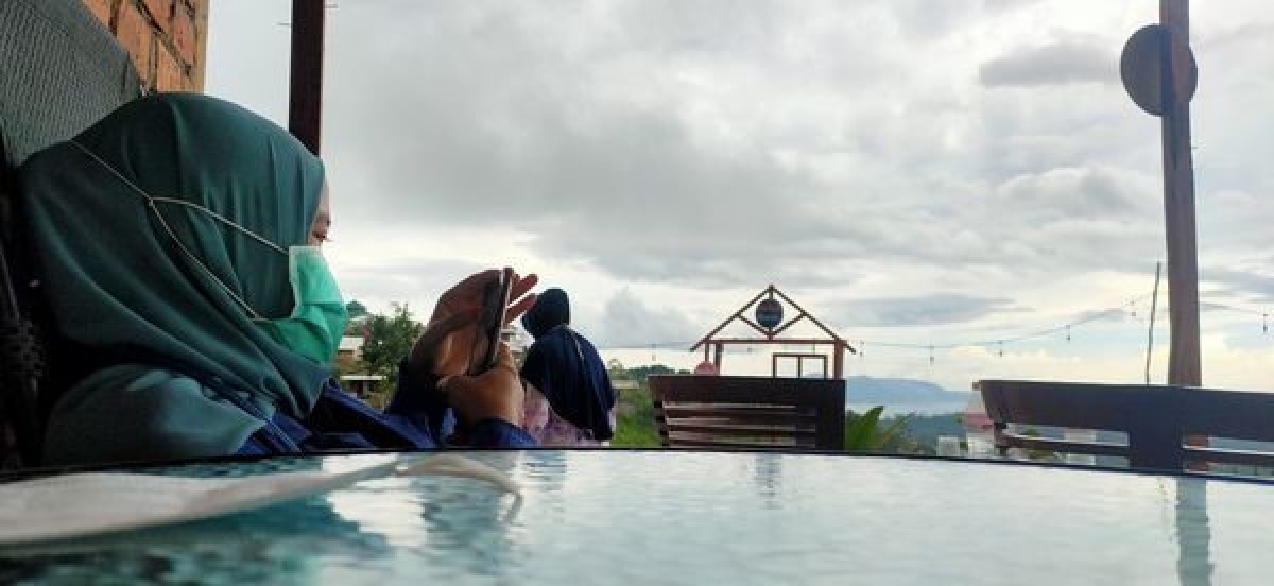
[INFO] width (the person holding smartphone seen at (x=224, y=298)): 37 cm
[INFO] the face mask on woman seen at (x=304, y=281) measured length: 37 cm
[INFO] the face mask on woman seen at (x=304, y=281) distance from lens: 146 cm
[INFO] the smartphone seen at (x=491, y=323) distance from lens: 165 cm
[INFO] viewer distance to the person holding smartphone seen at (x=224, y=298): 140 cm
